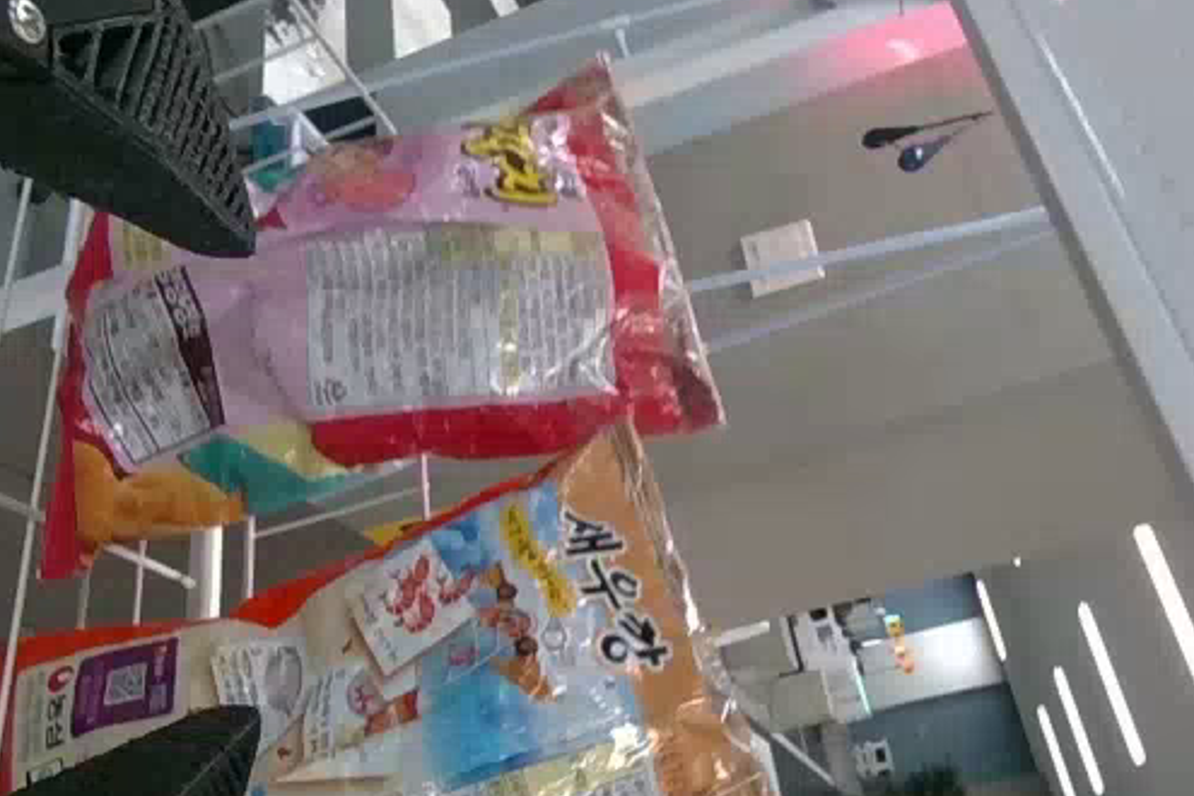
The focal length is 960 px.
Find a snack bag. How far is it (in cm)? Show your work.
Pixel: (461, 290)
Edge pixels: (62, 382), (668, 242)
Size in the image = √((668 − 62)² + (382 − 242)²) = 622 px
Real size ≈ 20.7 cm
Depth = focal length × real size / size in the image = 960 × 20.7 / 622 = 31.9 cm
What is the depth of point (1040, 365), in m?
1.336
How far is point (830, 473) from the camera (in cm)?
150.1
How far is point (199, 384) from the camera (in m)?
0.310
